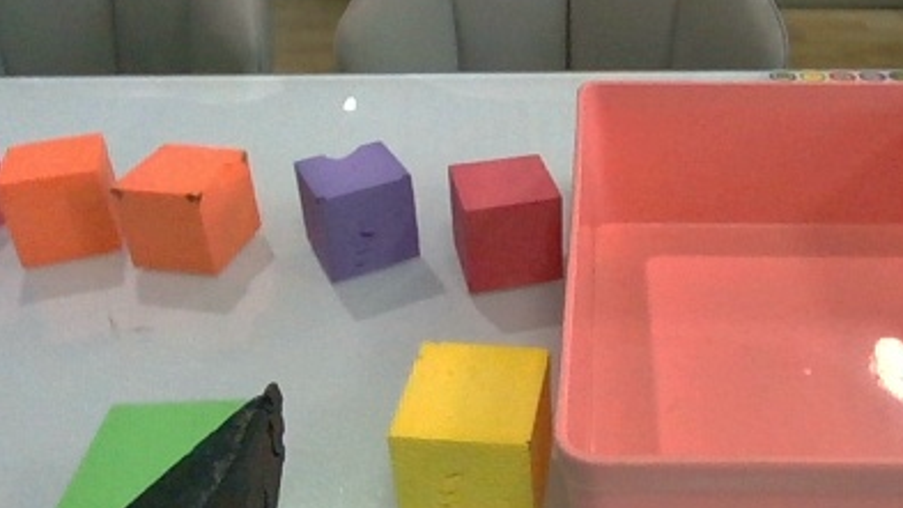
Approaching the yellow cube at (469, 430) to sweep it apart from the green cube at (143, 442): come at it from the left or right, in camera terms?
left
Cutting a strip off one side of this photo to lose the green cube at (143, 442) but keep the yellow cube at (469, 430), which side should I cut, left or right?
left
